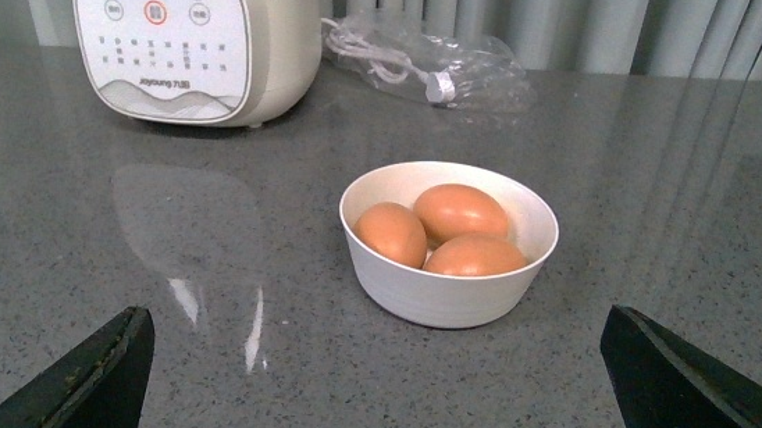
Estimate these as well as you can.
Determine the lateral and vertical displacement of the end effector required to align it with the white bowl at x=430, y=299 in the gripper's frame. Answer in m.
Right by 0.045 m, then down by 0.109 m

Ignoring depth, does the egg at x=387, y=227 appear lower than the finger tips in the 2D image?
No

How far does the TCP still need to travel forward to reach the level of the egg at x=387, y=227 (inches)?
7.0 in

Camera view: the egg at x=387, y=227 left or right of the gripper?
Right

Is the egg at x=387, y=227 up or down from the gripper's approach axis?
Down

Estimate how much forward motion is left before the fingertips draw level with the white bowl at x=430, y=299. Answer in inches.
5.3 in

